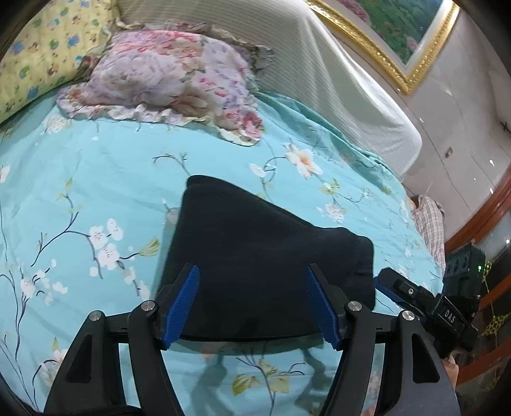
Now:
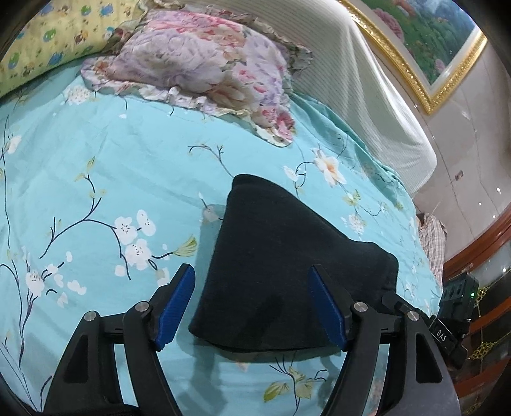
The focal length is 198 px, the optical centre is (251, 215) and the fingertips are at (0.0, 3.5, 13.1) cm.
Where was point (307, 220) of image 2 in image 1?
[259, 211]
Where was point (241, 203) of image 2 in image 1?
[192, 202]
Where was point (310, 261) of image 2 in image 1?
[266, 252]
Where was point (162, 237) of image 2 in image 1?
[128, 241]
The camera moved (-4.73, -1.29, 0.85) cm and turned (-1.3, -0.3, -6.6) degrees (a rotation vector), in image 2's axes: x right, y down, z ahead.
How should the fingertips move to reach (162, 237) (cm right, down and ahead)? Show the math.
In image 1: (128, 241)
Lens distortion: too large to triangulate
Depth ≈ 17.4 cm
Right of the camera ≈ -8.4 cm
Down from the camera ≈ 2.1 cm
Offset = (right, down, depth) - fingertips = (-8.4, 2.1, 17.4) - (0.0, 3.5, 13.1) = (-8.4, -1.4, 4.3) cm
Between the fingers? no
